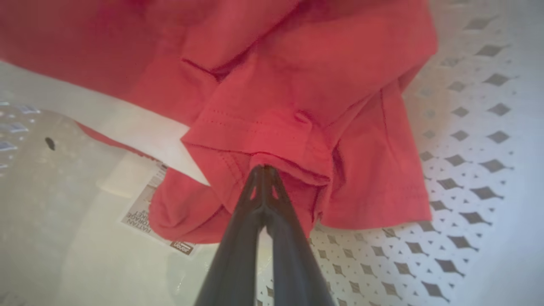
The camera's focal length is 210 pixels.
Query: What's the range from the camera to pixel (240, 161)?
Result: 11.3 cm
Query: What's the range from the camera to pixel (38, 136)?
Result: 11.9 cm
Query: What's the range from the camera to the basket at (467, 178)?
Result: 9.7 cm
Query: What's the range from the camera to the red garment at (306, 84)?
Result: 9.5 cm
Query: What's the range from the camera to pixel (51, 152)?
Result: 12.6 cm
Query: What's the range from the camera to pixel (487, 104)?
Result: 8.8 cm
